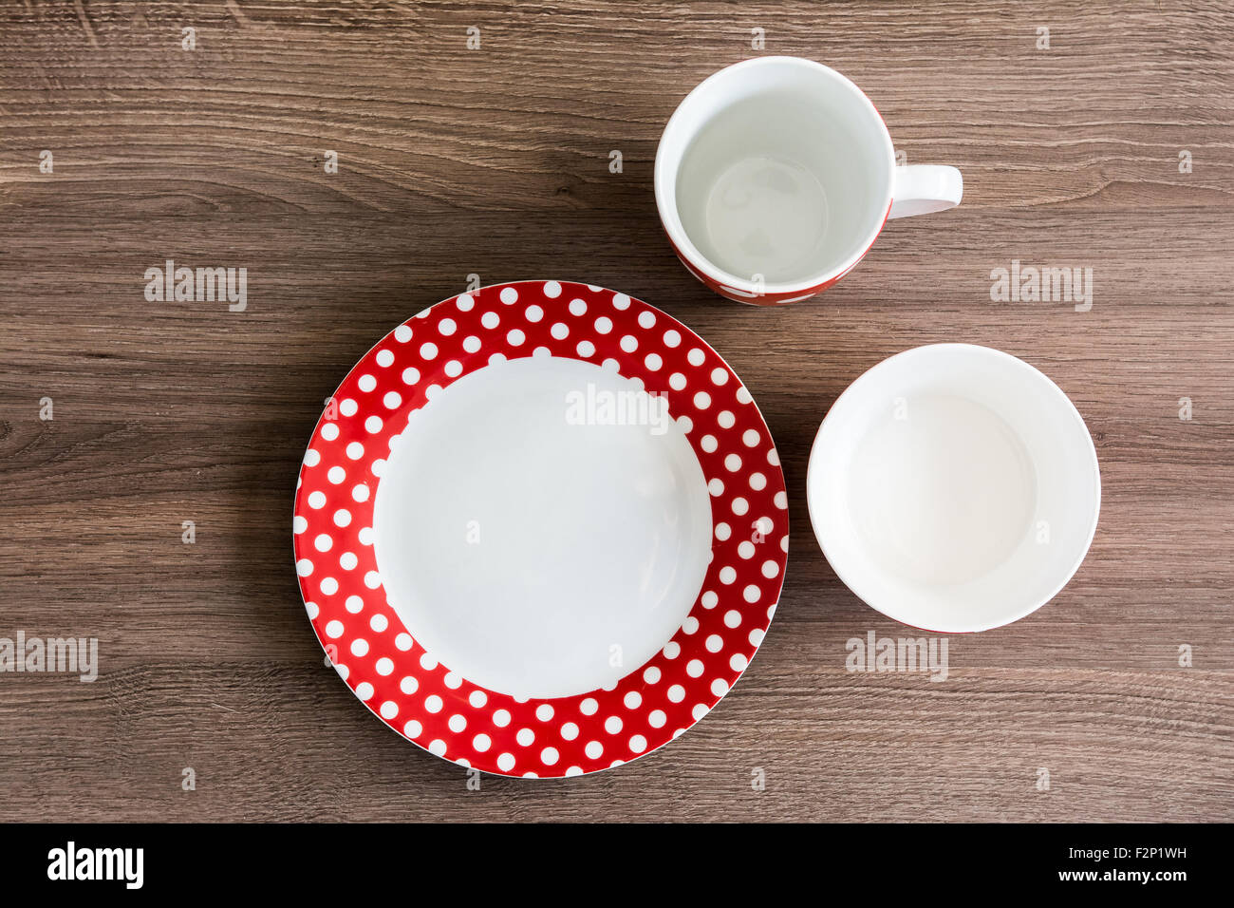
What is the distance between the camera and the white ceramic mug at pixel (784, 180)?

I'd estimate 0.387 metres.

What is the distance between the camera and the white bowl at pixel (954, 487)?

I'd estimate 0.387 metres.

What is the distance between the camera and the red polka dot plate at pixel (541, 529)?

I'd estimate 0.390 metres.

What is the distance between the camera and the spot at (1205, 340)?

I'd estimate 0.405 metres.

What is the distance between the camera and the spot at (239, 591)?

I'd estimate 0.400 metres.

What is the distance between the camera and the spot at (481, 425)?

I'd estimate 0.388 metres.

